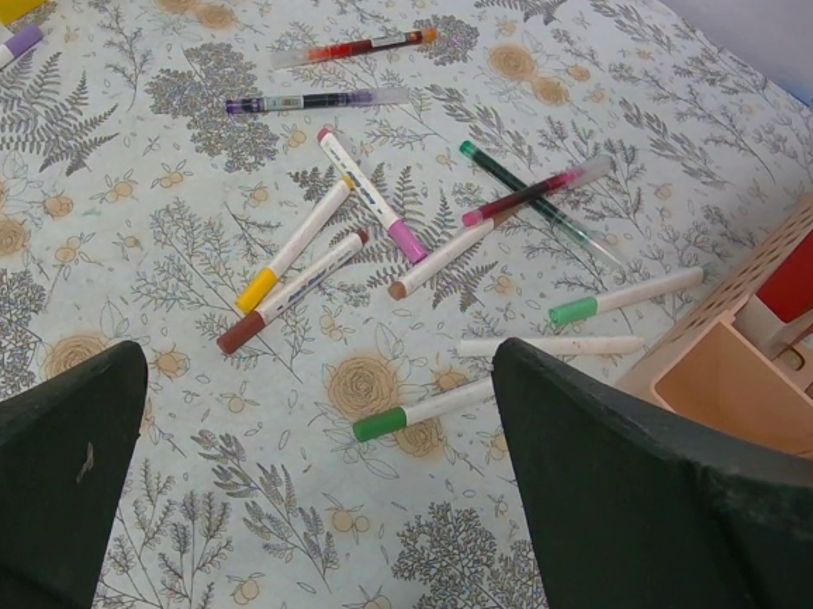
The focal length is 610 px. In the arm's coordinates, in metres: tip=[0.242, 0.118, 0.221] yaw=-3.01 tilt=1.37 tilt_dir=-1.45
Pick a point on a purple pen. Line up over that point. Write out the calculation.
Purple pen: at (372, 96)
Going straight down, the gripper lands at: (292, 494)
Error right in the picture ≈ 0.055 m
Error up in the picture ≈ 0.295 m
Picture right, in the arm's axes = (cos(yaw), sin(yaw)) = (cos(-3.01), sin(-3.01)) = (-0.991, -0.131)
Picture up, in the arm's axes = (-sin(yaw), cos(yaw)) = (0.131, -0.991)
Move = error right · picture right + error up · picture up = 0.055 · (-0.991, -0.131) + 0.295 · (0.131, -0.991) = (-0.016, -0.300) m
Target = tip + move = (0.242, 0.118) + (-0.016, -0.300) = (0.226, -0.182) m
Distance to move = √((-0.016)² + (-0.300)²) = 0.300 m
Lined up to begin with (within 0.02 m)? 0.300 ≥ 0.02, so no
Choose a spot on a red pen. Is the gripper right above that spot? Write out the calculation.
Red pen: at (297, 56)
Going straight down, the gripper lands at: (292, 494)
Error right in the picture ≈ -0.004 m
Error up in the picture ≈ 0.334 m
Picture right, in the arm's axes = (cos(yaw), sin(yaw)) = (cos(-3.01), sin(-3.01)) = (-0.991, -0.131)
Picture up, in the arm's axes = (-sin(yaw), cos(yaw)) = (0.131, -0.991)
Move = error right · picture right + error up · picture up = -0.004 · (-0.991, -0.131) + 0.334 · (0.131, -0.991) = (0.048, -0.330) m
Target = tip + move = (0.242, 0.118) + (0.048, -0.330) = (0.290, -0.212) m
Distance to move = √(0.048² + (-0.330)²) = 0.333 m
Lined up (within 0.02 m)? 0.333 ≥ 0.02, so no
